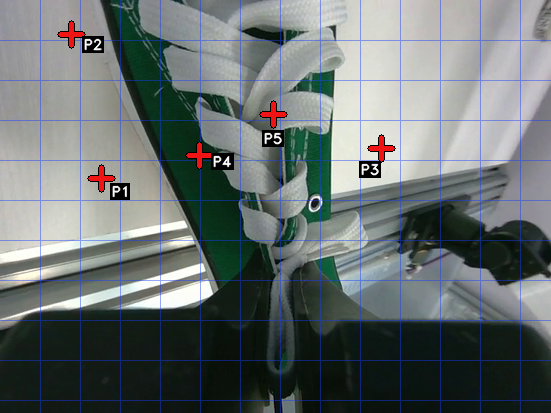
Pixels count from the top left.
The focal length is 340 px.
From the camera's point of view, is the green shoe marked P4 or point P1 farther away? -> Point P1
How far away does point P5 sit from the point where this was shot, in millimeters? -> Roughly 100 mm
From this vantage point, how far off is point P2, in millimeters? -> Roughly 143 mm
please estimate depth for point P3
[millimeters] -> Roughly 342 mm
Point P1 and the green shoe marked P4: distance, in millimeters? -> Roughly 78 mm
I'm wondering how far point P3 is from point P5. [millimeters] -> Roughly 266 mm
